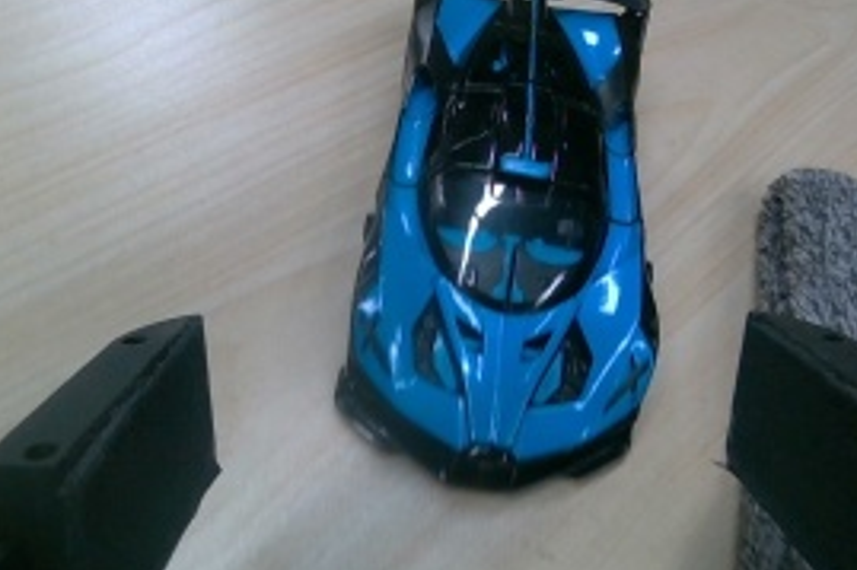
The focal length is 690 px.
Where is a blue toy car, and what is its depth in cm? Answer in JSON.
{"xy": [495, 374], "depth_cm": 14.6}
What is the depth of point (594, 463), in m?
0.150
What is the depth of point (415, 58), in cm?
18.8
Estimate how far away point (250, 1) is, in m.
0.234
